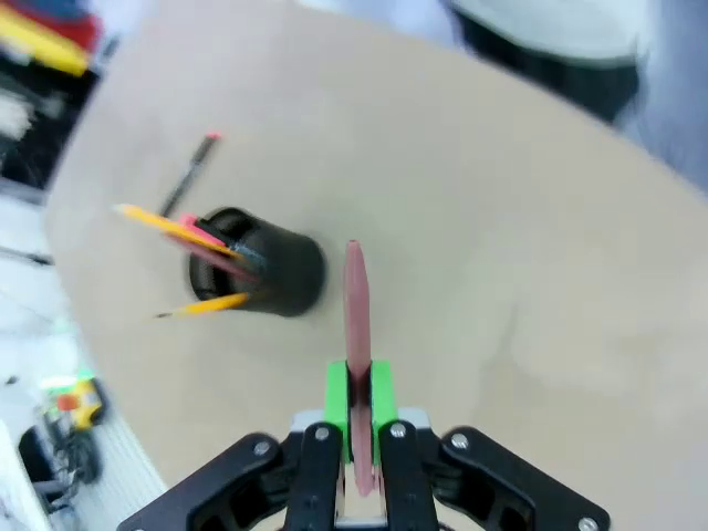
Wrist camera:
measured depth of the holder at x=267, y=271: 11.9 inches
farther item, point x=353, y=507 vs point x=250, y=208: point x=250, y=208
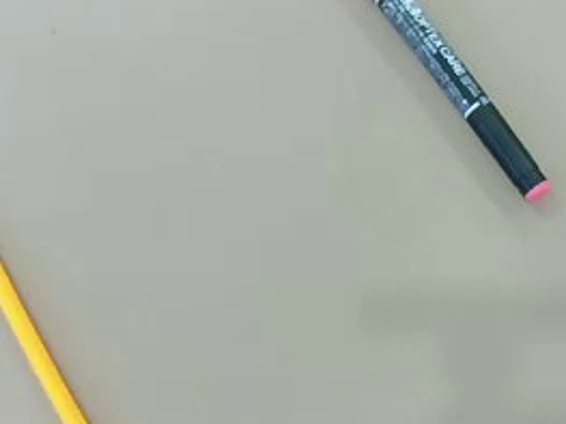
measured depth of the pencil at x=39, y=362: 10.7 inches
